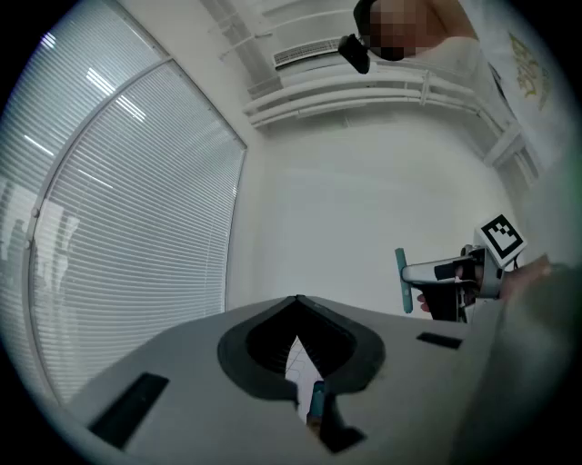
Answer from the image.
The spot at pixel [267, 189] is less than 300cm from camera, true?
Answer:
yes
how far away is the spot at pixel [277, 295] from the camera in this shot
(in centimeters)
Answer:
Estimated at 103.9cm.
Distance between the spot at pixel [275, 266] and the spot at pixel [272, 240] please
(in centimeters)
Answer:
Estimated: 23.2cm.
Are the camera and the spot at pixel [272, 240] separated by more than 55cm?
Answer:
yes
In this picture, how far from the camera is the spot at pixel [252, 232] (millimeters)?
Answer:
Around 1244mm.
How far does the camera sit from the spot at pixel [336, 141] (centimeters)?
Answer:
Depth: 125.9cm.
